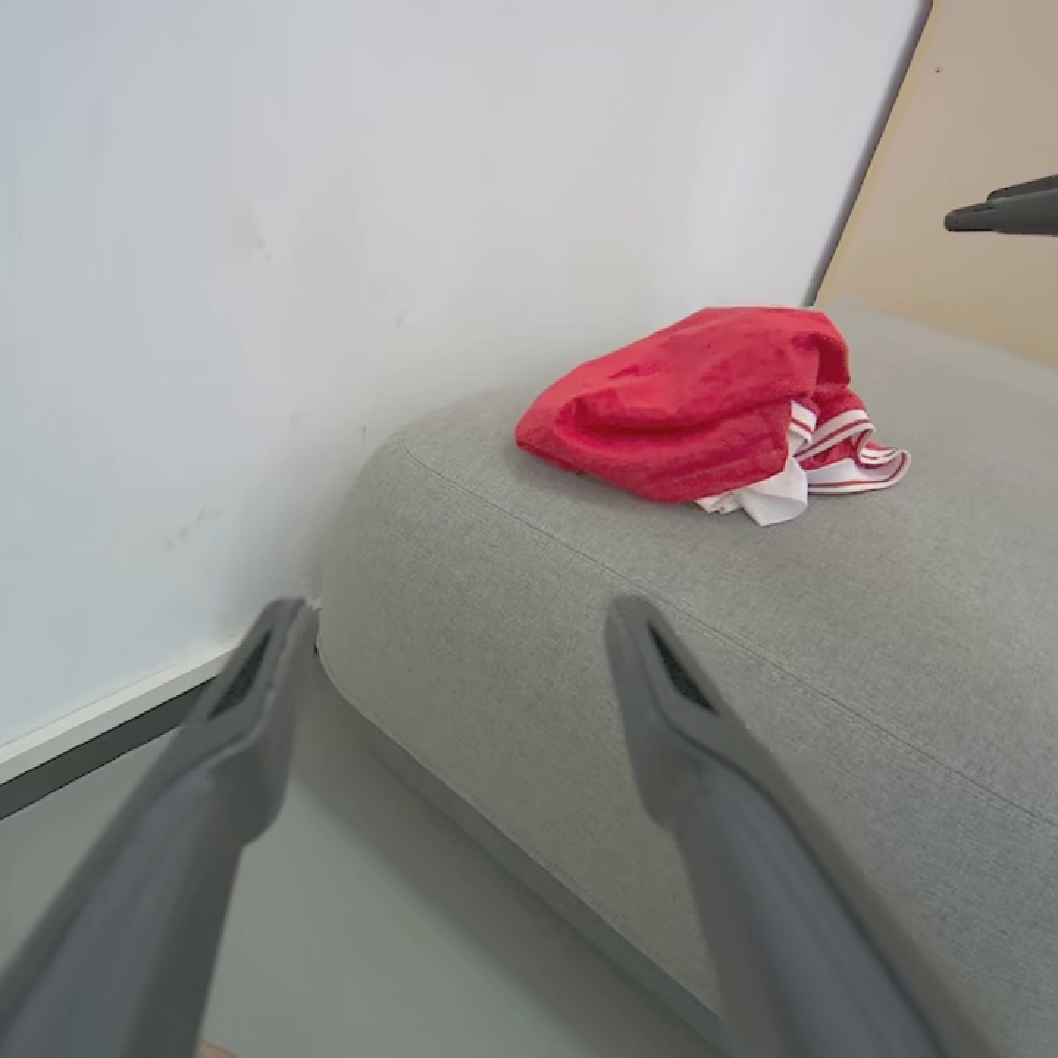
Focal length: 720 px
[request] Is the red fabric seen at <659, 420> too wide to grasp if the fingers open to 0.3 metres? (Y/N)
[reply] N
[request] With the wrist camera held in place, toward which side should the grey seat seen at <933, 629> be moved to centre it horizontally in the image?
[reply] left
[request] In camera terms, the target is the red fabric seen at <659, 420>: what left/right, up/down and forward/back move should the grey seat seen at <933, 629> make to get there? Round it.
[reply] 0.14 metres to the left, 0.12 metres up and 0.05 metres forward
